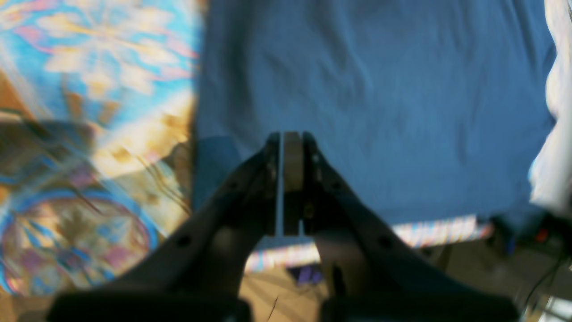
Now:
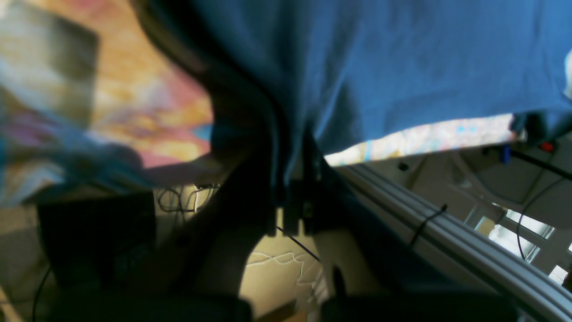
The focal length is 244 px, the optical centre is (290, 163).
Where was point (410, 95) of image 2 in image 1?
hidden
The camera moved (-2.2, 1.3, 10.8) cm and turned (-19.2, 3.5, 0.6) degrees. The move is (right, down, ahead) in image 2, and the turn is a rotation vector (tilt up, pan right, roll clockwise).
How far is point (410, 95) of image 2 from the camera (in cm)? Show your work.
Same point in image 1: hidden, so can't triangulate
Depth by eye ≈ 15.2 cm
